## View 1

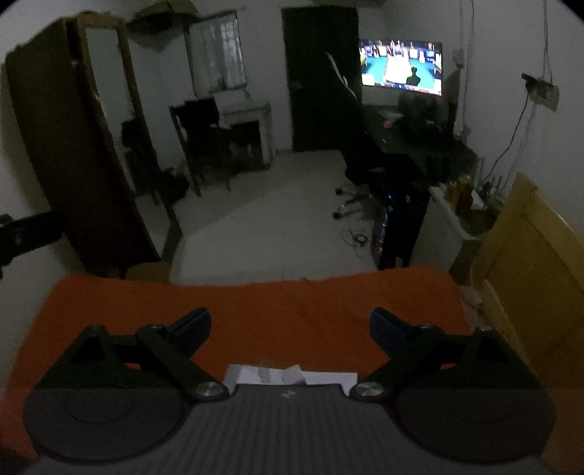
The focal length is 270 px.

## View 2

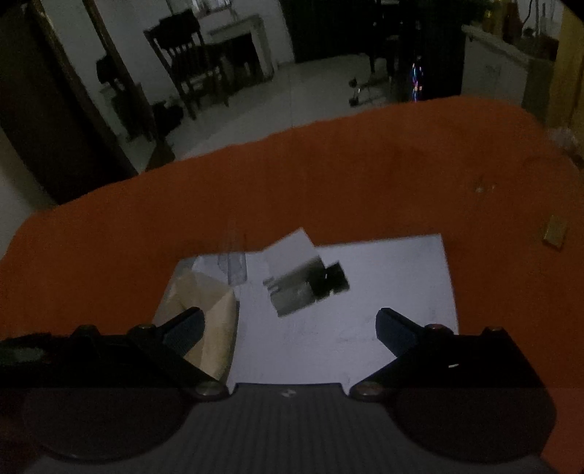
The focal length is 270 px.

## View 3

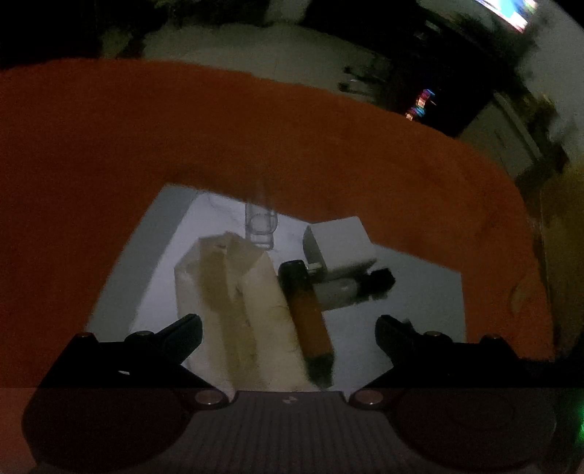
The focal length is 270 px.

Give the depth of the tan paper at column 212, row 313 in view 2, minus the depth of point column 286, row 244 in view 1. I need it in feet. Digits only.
-5.2
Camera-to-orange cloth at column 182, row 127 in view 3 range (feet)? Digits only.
1.1
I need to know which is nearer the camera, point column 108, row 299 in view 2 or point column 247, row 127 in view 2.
point column 108, row 299 in view 2
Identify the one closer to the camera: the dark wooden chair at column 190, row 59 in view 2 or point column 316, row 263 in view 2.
point column 316, row 263 in view 2
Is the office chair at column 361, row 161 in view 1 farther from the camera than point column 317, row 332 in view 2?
yes
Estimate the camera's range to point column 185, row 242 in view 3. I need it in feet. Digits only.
0.9
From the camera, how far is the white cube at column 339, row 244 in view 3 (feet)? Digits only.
0.9
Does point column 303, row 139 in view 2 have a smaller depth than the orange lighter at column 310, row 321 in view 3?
no
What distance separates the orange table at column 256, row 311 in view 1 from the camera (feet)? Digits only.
3.2
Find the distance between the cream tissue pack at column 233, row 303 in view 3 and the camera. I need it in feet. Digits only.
0.7
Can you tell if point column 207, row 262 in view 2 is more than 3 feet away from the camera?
no
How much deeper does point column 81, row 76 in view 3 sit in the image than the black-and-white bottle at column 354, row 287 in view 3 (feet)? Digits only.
0.3
